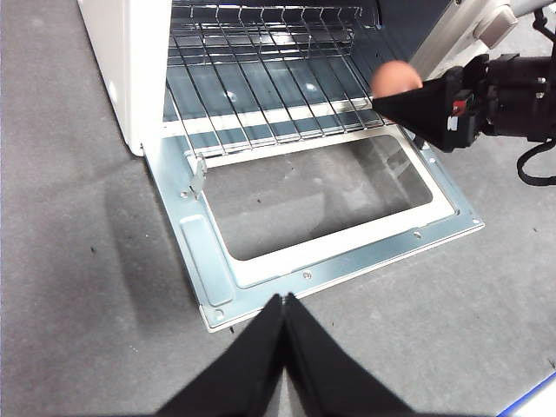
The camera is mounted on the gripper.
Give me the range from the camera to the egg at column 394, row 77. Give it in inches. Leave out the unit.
15.2

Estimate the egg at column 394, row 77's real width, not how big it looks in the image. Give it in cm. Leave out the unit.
4.5

